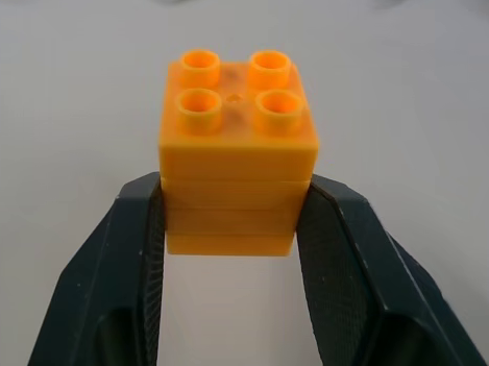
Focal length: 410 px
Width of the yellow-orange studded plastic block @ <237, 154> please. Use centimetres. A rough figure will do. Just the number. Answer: 3
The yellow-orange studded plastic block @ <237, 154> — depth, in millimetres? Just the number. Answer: 81
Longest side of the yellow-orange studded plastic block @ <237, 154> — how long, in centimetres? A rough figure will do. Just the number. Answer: 5
